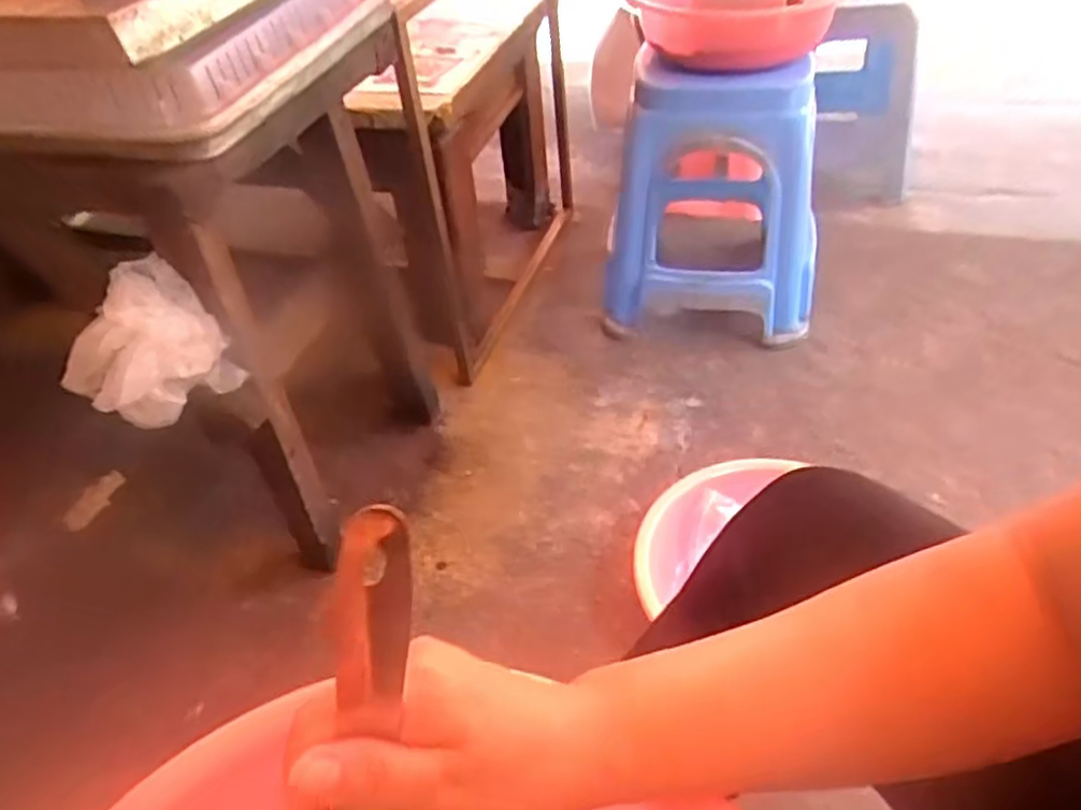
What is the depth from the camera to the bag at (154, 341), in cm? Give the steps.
Opposite edges: (122, 262), (221, 395)
True size parallel to the image plane ≈ 16.3 cm
Apparent size = √((221 - 122)² + (395 - 262)²) = 166 px
Focal length ≈ 790 px
Distance from the camera = focal length × true size / apparent size = 790 × 16.3 / 166 = 77.6 cm
